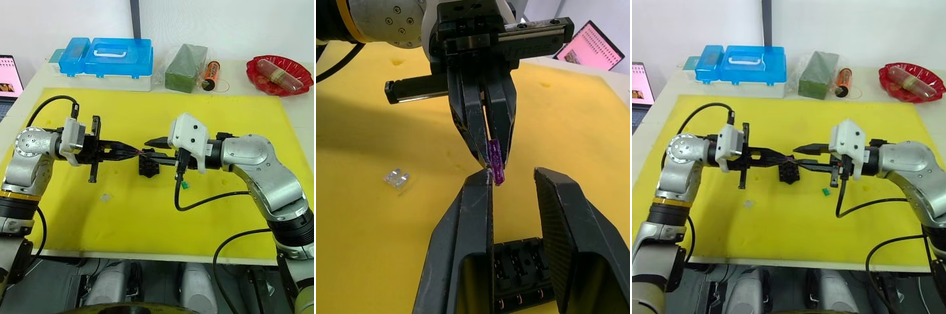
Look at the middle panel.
The camera is separated from the purple fuse at x=496, y=163 by thirteen centimetres.
Along the camera's viewing axis, pixel x=505, y=287 is eighteen centimetres out.
The z-distance from the camera to pixel x=469, y=200 is seven centimetres.
In this image, the depth of pixel x=622, y=113 is roughly forty-eight centimetres.
From the camera's viewpoint, the closer of pixel x=424, y=191 and pixel x=371, y=14 is pixel x=371, y=14.
From the lens, pixel x=505, y=298 is about eighteen centimetres away.
